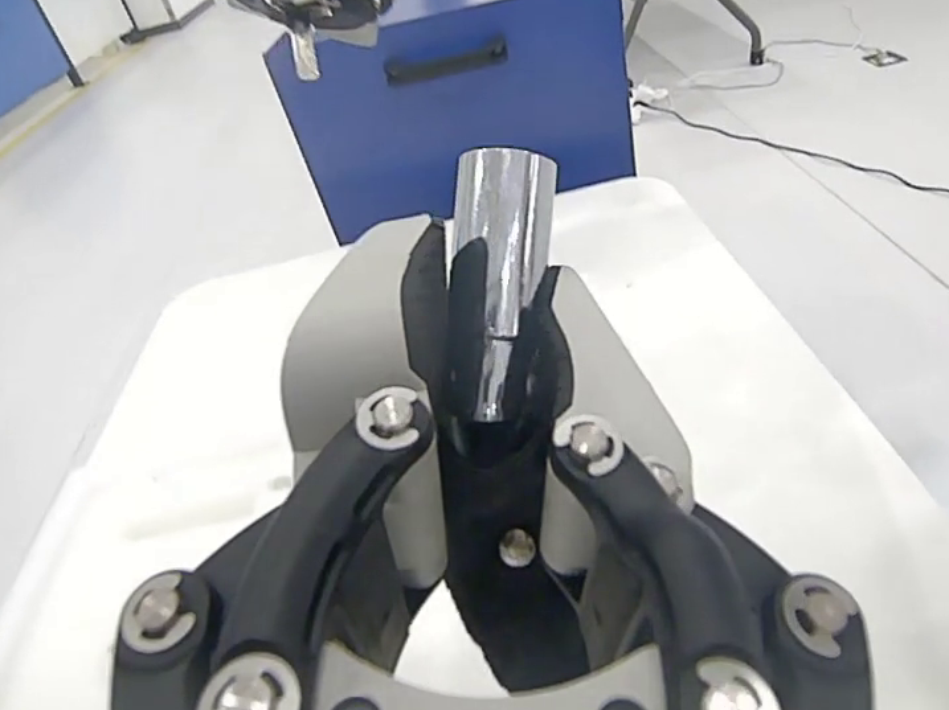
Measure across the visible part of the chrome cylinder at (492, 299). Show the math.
True size ≈ 5.4 cm
Opposite edges: (480, 422), (509, 149)
Size in pixels = √((509 − 480)² + (422 − 149)²) = 275 px
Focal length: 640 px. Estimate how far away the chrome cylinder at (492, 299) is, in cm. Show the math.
Distance = focal length × true size / size in pixels = 640 × 5.4 / 275 = 12.6 cm
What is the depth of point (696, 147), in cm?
209.7
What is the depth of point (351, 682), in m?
0.062
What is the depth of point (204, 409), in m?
0.564
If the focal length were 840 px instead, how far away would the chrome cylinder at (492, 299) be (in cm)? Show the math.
Distance = focal length × true size / size in pixels = 840 × 5.4 / 275 = 16.5 cm
